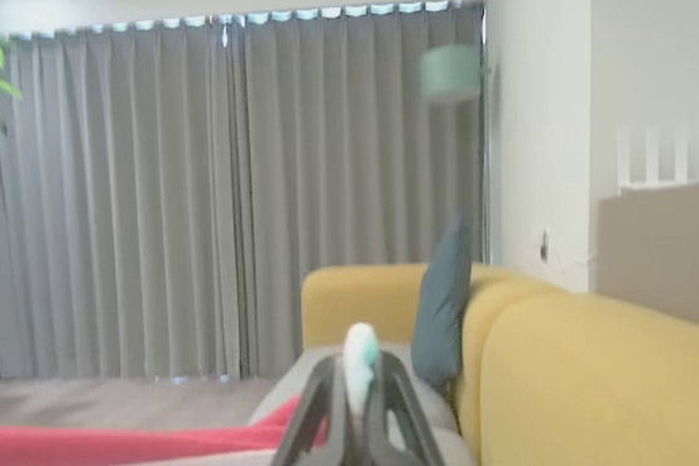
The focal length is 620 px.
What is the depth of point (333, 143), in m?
3.562
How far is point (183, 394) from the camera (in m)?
3.346
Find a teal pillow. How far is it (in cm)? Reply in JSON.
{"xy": [444, 288], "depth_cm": 173.0}
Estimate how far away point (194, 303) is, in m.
3.705
